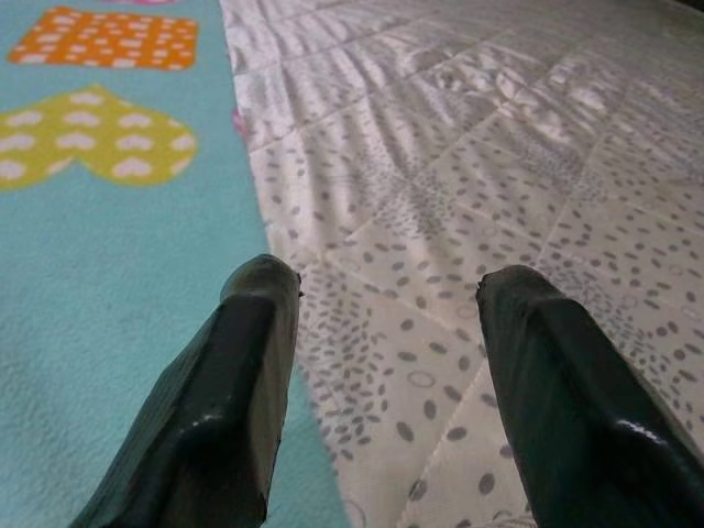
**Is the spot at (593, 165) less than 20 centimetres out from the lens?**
no

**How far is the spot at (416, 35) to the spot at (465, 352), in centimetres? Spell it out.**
forty-nine centimetres

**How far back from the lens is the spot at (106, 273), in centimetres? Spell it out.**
twenty centimetres

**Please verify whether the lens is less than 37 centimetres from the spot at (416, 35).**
no

